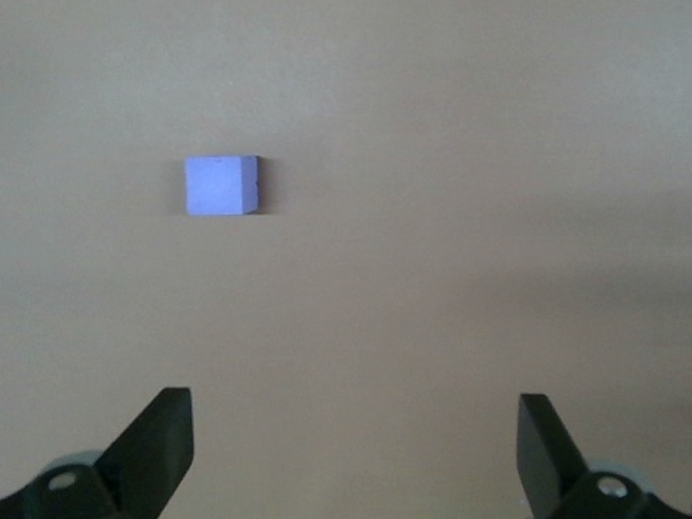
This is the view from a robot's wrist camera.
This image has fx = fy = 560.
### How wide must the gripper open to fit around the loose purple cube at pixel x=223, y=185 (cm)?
about 7.5cm

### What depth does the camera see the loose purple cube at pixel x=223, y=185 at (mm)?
about 570mm

